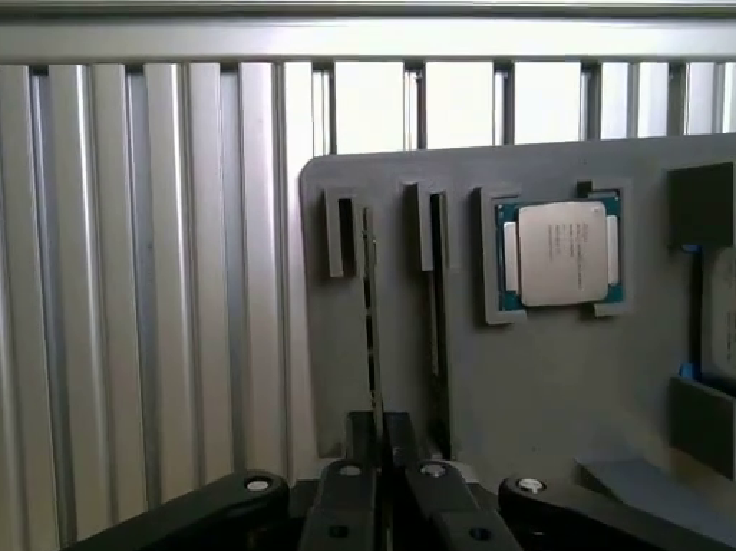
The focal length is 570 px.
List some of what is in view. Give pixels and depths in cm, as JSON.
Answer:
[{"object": "holder", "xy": [550, 385], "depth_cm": 25.9}, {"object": "chip", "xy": [561, 250], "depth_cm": 23.9}]

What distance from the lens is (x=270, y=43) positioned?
9.42 inches

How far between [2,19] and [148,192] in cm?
9.4

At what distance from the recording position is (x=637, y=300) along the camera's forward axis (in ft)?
0.854

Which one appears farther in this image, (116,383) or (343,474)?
(116,383)

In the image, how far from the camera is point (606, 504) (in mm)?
99

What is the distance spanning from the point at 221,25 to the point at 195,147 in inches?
2.09

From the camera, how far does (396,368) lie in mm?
249

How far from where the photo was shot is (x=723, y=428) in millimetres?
231

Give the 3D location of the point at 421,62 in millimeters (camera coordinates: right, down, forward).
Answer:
(23, -93, 249)

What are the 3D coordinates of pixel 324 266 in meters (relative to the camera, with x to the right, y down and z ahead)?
(-0.019, -0.004, 0.246)

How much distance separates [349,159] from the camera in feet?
0.792

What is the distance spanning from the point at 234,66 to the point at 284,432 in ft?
0.535

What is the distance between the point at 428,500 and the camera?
10.1cm

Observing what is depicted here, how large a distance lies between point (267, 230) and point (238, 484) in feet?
0.505

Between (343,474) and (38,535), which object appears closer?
(343,474)

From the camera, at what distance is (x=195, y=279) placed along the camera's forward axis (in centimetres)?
24.3

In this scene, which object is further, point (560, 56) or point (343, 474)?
point (560, 56)
